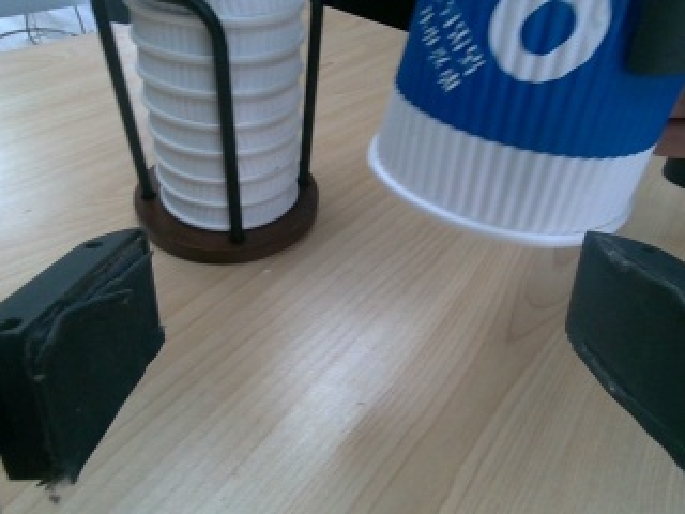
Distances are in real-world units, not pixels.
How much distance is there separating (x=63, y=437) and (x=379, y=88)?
41.4cm

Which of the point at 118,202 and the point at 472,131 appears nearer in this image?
the point at 472,131

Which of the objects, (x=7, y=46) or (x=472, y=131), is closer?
(x=472, y=131)

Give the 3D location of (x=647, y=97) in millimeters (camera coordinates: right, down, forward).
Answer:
(62, -32, 95)

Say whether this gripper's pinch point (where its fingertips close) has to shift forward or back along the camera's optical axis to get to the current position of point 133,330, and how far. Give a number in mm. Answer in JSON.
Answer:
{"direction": "back", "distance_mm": 28}

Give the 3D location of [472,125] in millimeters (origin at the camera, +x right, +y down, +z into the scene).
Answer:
(28, -29, 103)

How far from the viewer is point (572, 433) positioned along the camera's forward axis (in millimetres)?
194

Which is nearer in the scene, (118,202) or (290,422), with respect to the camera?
(290,422)

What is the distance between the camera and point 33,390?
61mm

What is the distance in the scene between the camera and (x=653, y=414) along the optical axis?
0.232 feet

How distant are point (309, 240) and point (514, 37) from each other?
18.4cm

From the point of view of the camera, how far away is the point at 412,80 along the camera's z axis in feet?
0.353

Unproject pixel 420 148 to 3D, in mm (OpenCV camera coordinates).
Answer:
(18, -26, 110)

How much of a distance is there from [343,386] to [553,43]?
5.93 inches

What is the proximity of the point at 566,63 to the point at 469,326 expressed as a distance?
15.8cm

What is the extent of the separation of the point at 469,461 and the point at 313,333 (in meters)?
0.085

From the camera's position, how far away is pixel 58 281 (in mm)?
73

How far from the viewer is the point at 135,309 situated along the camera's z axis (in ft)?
0.279

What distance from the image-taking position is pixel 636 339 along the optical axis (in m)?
0.074

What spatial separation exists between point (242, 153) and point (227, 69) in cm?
4.3

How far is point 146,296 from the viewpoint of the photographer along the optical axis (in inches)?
3.47

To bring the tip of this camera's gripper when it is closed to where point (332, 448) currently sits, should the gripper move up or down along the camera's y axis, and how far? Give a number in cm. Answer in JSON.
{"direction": "down", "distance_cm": 7.2}

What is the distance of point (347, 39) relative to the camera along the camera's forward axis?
0.524 meters

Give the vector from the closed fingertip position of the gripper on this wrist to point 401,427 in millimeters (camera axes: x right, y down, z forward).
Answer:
(16, 67, 76)

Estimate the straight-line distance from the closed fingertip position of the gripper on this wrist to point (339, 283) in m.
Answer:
0.132

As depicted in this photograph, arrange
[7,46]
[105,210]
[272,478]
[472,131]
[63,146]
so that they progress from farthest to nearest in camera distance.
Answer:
[7,46]
[63,146]
[105,210]
[272,478]
[472,131]

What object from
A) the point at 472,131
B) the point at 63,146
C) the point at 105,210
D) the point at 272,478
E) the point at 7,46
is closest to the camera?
the point at 472,131
